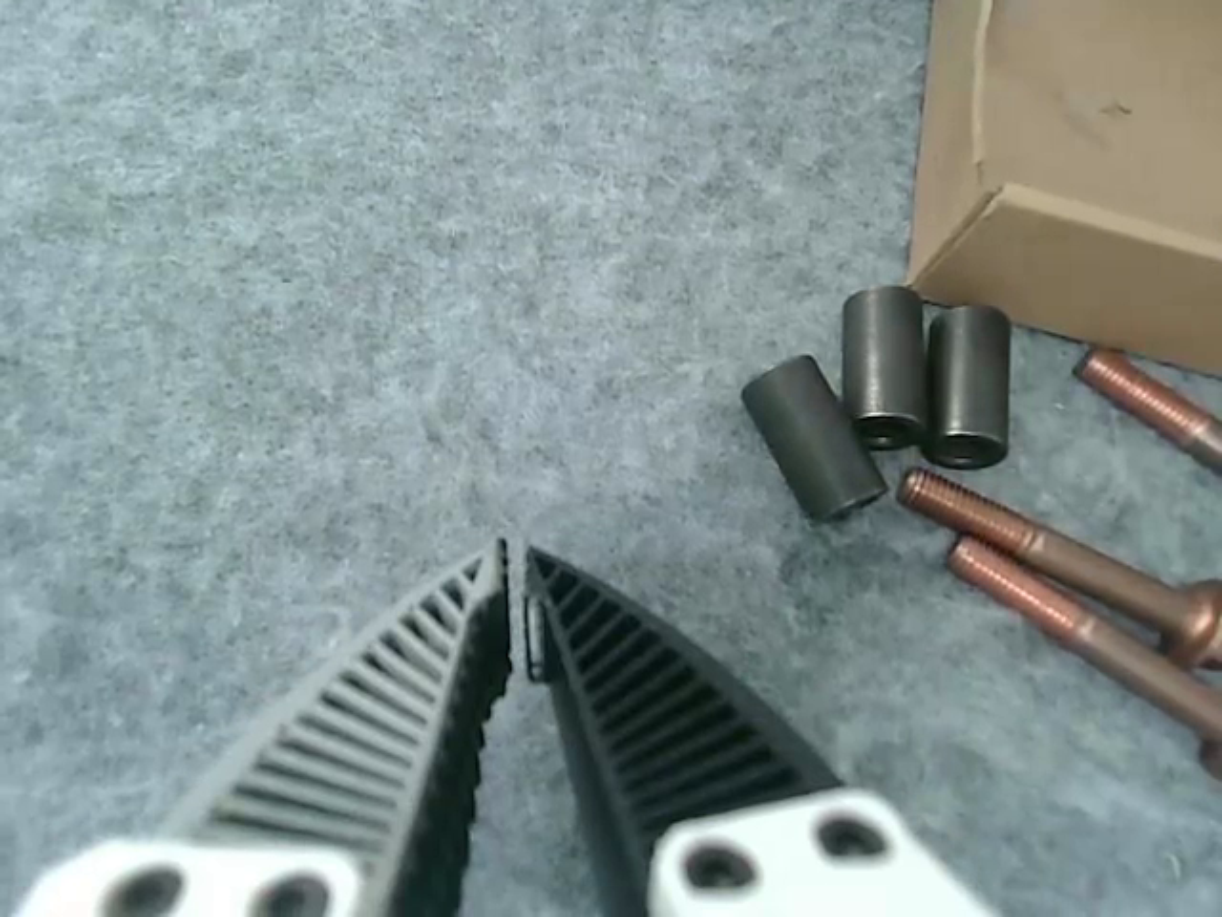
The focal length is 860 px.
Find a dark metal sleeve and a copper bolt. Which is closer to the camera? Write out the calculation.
Dark metal sleeve: pixel (833, 478), depth ≈ 16.5 cm
Copper bolt: pixel (1104, 371), depth ≈ 19.7 cm
Comparison: 16.5 < 19.7
Answer: dark metal sleeve
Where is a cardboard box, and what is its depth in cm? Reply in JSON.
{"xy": [1072, 167], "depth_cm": 22.8}
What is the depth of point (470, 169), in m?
0.20
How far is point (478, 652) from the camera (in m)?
0.11
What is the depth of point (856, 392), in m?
0.18
